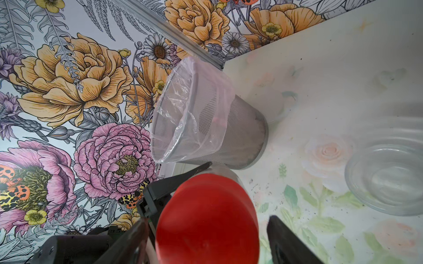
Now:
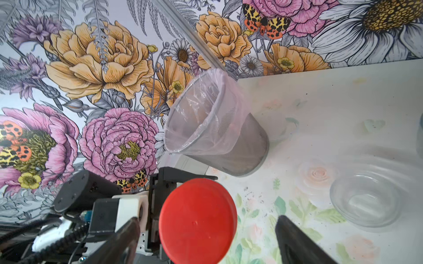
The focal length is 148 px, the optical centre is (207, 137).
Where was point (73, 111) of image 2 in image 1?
[59, 139]
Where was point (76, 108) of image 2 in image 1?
[61, 136]
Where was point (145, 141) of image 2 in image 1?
[141, 151]
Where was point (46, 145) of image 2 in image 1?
[41, 179]
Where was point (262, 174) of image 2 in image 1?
[266, 162]
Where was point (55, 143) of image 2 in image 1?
[50, 175]
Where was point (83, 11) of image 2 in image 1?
[40, 31]
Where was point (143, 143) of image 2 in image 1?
[139, 154]
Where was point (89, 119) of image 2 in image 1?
[78, 143]
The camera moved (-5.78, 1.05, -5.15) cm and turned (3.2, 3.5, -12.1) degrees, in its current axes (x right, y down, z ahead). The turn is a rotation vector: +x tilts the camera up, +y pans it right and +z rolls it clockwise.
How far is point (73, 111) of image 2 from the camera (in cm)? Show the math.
Same point in image 1: (59, 139)
Lens distortion: small
Corrected for the turn = (59, 139) rotated by (-3.2, -3.5, 12.1) degrees = (43, 114)
Shift in x = 43 − 73 = -30 px
Pixels from centre = 43 − 207 = -164 px
Depth = (focal length × move right − pixels from centre × move ahead) / shift = (148 × (-5.78) − (-164) × (-5.15)) / (-30) = (-855.44 − 844.6) / (-30) = -1700.04 / (-30) = 56.7 cm
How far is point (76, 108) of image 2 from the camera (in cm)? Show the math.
Same point in image 1: (61, 136)
Lens distortion: small
Corrected for the turn = (61, 136) rotated by (-3.2, -3.5, 12.1) degrees = (46, 111)
Shift in x = 46 − 76 = -30 px
Pixels from centre = 46 − 207 = -161 px
Depth = (focal length × move right − pixels from centre × move ahead) / shift = (148 × (-5.78) − (-161) × (-5.15)) / (-30) = (-855.44 − 829.15) / (-30) = -1684.59 / (-30) = 56.2 cm
